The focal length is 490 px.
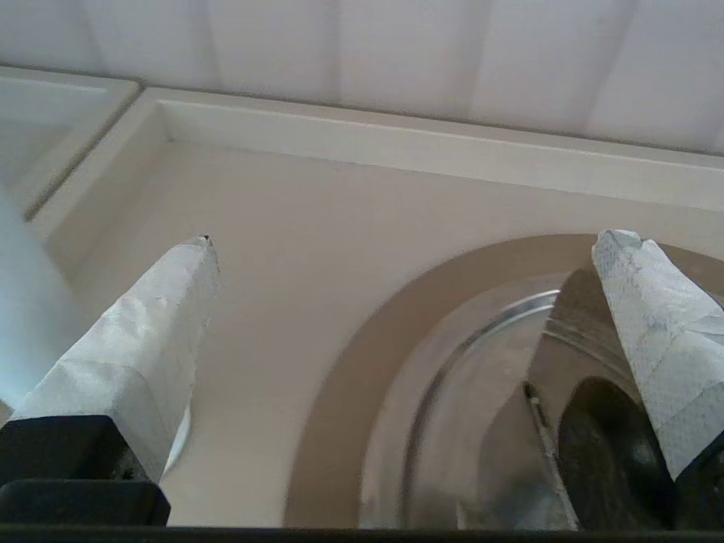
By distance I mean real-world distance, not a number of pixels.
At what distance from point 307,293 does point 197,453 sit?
0.276 ft

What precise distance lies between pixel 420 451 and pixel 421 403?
20mm

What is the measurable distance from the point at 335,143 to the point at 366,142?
0.019 m

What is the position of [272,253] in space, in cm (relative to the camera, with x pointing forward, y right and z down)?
(24.8, -4.5, -0.9)

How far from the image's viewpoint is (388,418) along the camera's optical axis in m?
0.191

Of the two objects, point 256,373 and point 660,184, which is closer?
point 256,373

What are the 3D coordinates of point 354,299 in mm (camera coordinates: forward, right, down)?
(230, -4, 13)

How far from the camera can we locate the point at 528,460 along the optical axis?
0.601ft

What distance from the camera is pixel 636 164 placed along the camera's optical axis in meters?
0.280

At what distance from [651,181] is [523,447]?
0.604 feet

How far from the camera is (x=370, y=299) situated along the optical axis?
0.230 meters

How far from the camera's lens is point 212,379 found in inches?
7.92

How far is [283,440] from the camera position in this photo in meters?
0.185

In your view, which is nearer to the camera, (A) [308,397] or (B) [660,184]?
(A) [308,397]

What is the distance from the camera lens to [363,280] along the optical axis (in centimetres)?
23.7

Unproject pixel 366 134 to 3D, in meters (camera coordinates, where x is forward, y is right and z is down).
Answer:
(0.291, 0.002, -0.081)

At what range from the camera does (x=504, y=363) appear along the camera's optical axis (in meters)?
0.209

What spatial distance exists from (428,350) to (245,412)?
0.080 meters

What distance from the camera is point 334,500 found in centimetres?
17.1

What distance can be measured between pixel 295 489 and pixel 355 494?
2.2 centimetres

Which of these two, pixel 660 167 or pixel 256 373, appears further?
pixel 660 167
